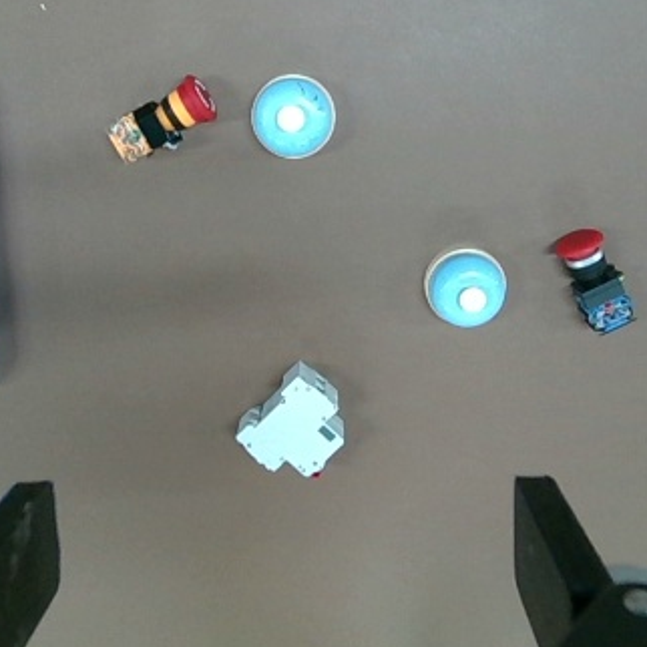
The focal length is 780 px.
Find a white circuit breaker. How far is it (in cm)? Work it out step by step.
Pixel: (298, 428)
Edge pixels: (261, 464), (335, 390)
Size in the image = sqrt((335 - 261)^2 + (464 - 390)^2) = 105 px
Actual size ≈ 8.4 cm
Depth = focal length * actual size / size in the image = 780 * 8.4 / 105 = 62.4 cm
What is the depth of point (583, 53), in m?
0.592
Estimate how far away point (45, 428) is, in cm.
64.9
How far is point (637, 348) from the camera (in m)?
0.637
